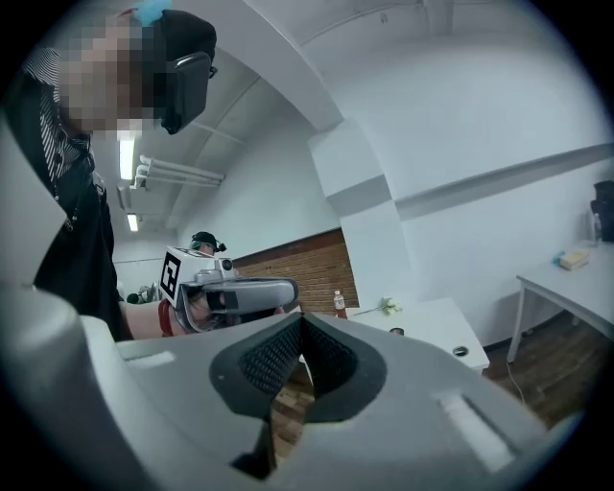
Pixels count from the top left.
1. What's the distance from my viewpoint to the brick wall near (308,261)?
1.49 m
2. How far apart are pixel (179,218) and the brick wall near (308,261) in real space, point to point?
3.76 m
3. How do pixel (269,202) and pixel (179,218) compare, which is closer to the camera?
pixel (269,202)
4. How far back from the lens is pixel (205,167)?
2.03 m
